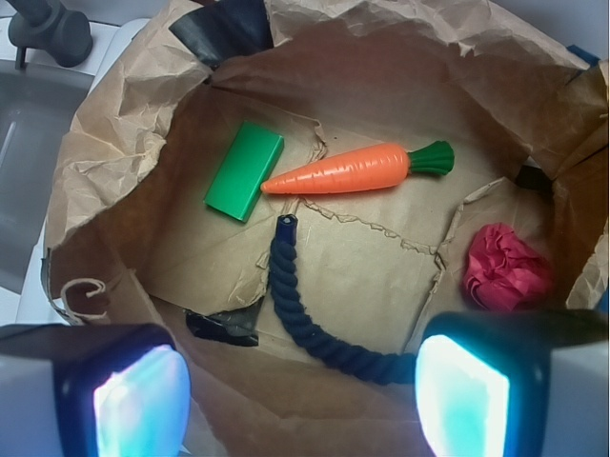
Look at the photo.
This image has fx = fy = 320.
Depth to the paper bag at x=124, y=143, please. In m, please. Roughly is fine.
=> 0.12 meters.
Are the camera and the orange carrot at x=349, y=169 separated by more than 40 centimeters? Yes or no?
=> No.
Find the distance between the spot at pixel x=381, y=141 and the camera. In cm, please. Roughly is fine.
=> 22 centimeters.
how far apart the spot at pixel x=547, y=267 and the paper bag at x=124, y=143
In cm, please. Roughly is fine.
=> 24 centimeters.
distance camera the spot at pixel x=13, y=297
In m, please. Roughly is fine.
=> 0.23 meters.
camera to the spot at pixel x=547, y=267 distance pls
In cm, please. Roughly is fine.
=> 18 centimeters.
